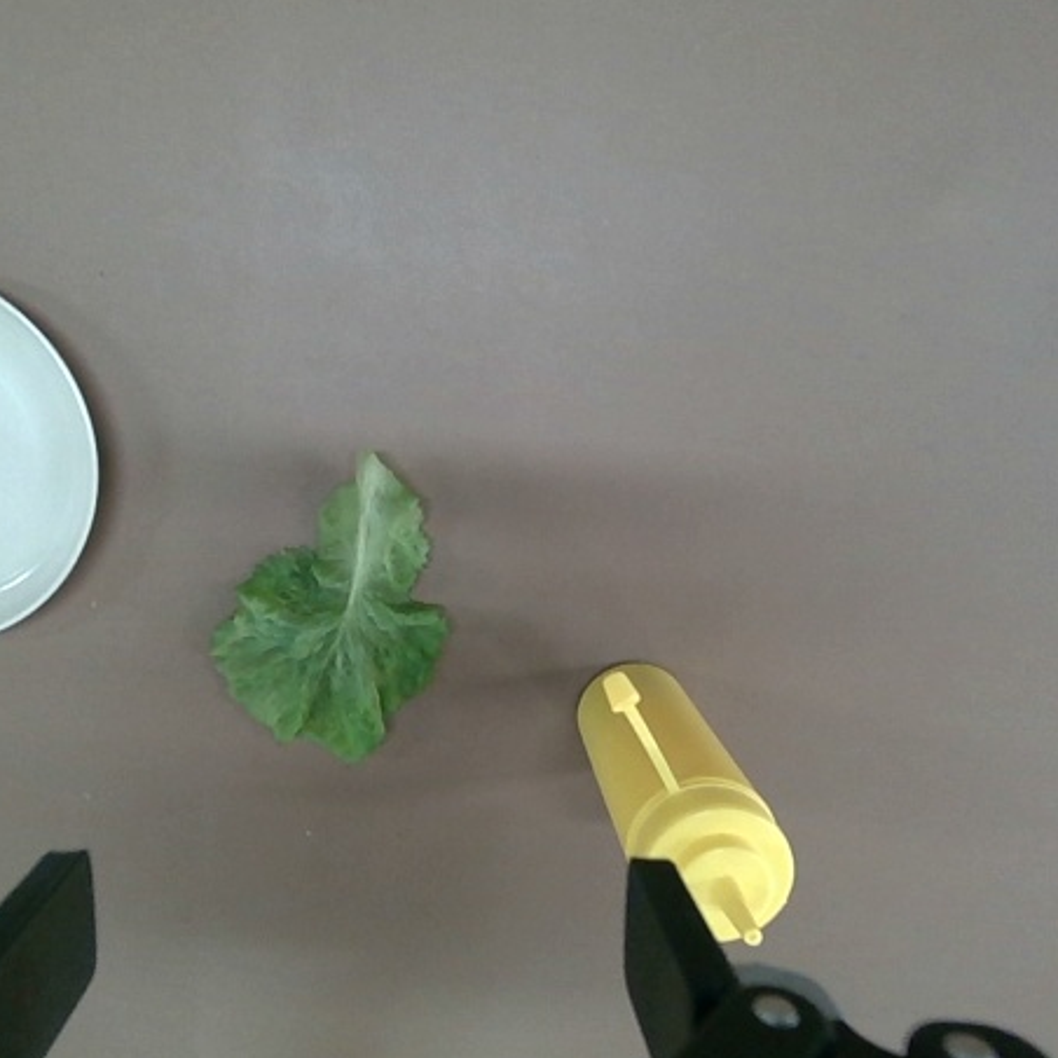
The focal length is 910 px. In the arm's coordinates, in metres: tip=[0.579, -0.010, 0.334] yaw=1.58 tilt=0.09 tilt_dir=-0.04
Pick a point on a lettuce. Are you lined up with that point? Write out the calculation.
Lettuce: pixel (335, 623)
Going straight down, the gripper lands at: (405, 541)
Error right in the picture ≈ -0.037 m
Error up in the picture ≈ -0.045 m
Picture right, in the arm's axes = (cos(yaw), sin(yaw)) = (cos(1.58), sin(1.58)) = (-0.009, 1.000)
Picture up, in the arm's axes = (-sin(yaw), cos(yaw)) = (-1.000, -0.009)
Move = error right × picture right + error up × picture up = -0.037 × (-0.009, 1.000) + (-0.045) × (-1.000, -0.009) = (0.045, -0.037) m
Goal = tip + move = (0.579, -0.010) + (0.045, -0.037) = (0.624, -0.047) m
Length of the move = √(0.045² + (-0.037)²) = 0.058 m
Lined up (within 0.02 m)? 0.058 ≥ 0.02, so no
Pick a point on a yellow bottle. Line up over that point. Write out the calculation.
Yellow bottle: pixel (686, 787)
Going straight down, the gripper lands at: (405, 541)
Error right in the picture ≈ 0.115 m
Error up in the picture ≈ -0.079 m
Picture right, in the arm's axes = (cos(yaw), sin(yaw)) = (cos(1.58), sin(1.58)) = (-0.009, 1.000)
Picture up, in the arm's axes = (-sin(yaw), cos(yaw)) = (-1.000, -0.009)
Move = error right × picture right + error up × picture up = 0.115 × (-0.009, 1.000) + (-0.079) × (-1.000, -0.009) = (0.078, 0.116) m
Goal = tip + move = (0.579, -0.010) + (0.078, 0.116) = (0.657, 0.106) m
Length of the move = √(0.078² + 0.116²) = 0.140 m
Lined up before moving (within 0.02 m)? 0.140 ≥ 0.02, so no
